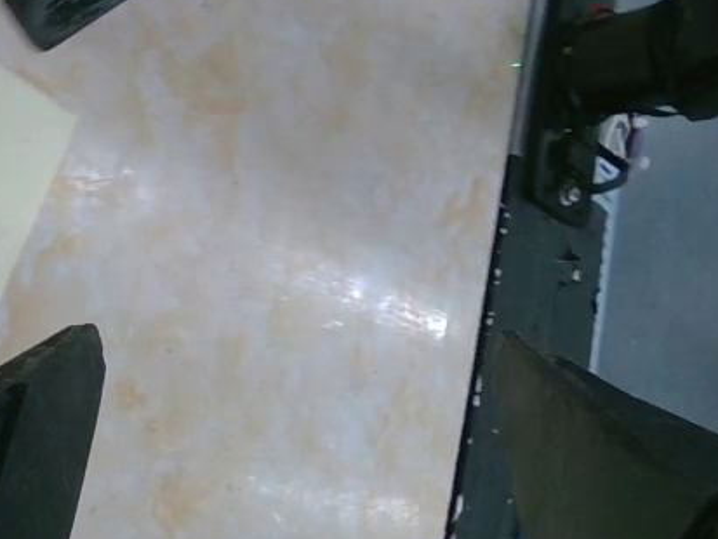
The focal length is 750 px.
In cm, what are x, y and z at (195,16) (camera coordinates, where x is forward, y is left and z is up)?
(29.8, 6.7, 10.3)

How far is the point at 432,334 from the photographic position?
40.5cm

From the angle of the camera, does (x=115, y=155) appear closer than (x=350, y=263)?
Yes

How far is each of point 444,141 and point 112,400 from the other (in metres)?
0.23

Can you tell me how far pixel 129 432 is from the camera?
0.27 meters

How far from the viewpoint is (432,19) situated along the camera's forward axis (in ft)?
1.35

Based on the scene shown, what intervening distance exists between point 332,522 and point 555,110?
0.29m

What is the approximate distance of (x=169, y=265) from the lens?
0.941ft

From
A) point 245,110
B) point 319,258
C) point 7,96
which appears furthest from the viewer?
point 319,258

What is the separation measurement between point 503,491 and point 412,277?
14.6 centimetres

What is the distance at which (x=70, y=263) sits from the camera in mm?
257

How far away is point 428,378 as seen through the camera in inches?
15.85

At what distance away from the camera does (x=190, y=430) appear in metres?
0.29

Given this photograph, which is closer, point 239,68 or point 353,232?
point 239,68

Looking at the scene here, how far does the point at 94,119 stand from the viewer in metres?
0.27

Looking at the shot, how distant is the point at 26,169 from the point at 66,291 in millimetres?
44

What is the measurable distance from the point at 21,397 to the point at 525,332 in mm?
394

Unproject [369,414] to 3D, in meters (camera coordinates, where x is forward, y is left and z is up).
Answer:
(0.368, -0.004, -0.070)

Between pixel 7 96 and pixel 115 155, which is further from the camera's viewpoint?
pixel 115 155

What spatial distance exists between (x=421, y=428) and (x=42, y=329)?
213 millimetres

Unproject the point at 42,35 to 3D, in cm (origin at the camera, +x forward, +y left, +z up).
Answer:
(12.1, 5.3, 3.9)

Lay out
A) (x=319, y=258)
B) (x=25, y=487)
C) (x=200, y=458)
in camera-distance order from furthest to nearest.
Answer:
(x=319, y=258) > (x=200, y=458) > (x=25, y=487)

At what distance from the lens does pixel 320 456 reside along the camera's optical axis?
0.34 m
